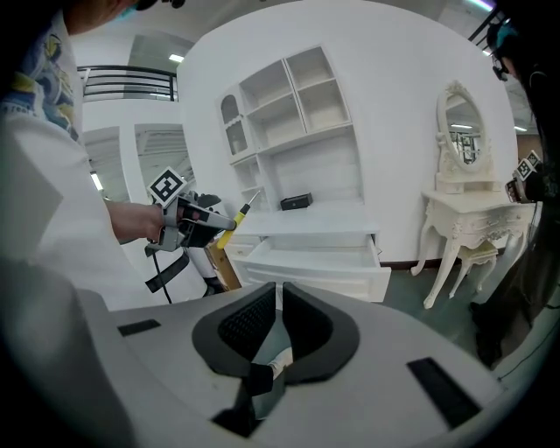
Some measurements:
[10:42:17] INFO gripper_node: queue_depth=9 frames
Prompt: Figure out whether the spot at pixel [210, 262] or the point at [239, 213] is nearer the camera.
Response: point at [239, 213]

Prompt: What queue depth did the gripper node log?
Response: 9 frames

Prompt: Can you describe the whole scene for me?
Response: A white cabinet with shelves and drawers stands against a white wall, with a small dark box on its counter. To the right is an ornate cream vanity with an oval mirror and a stool. On the left someone in light clothing holds a gripper device with a black-and-white marker, near a yellow-and-black object, and the dark jaws of the camera's own gripper are in the foreground.

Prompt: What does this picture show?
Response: A fisheye view from a gripper facing a white hutch, with a person on the left holding another gripper device and a vanity table on the right.

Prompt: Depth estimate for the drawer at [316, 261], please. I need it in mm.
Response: 607

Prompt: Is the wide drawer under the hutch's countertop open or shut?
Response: It is pulled open.

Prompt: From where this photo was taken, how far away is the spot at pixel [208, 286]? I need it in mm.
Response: 1185

